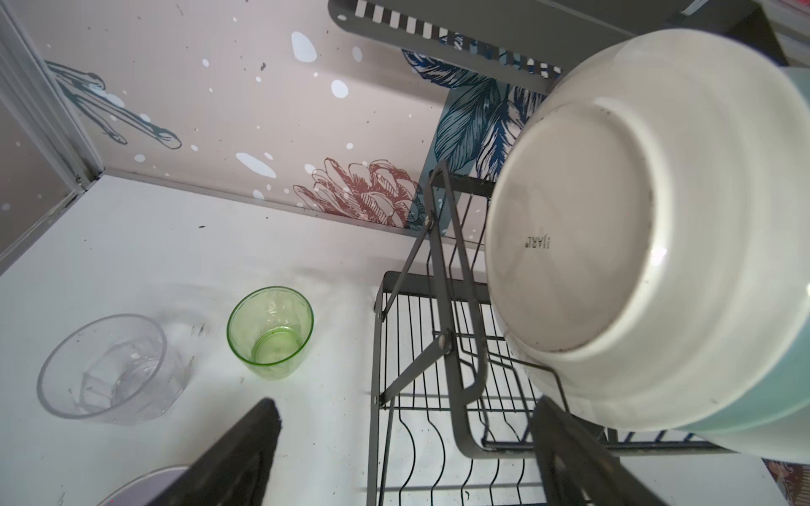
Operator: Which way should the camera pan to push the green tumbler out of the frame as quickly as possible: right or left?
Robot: right
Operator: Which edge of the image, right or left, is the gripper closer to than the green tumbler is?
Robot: right
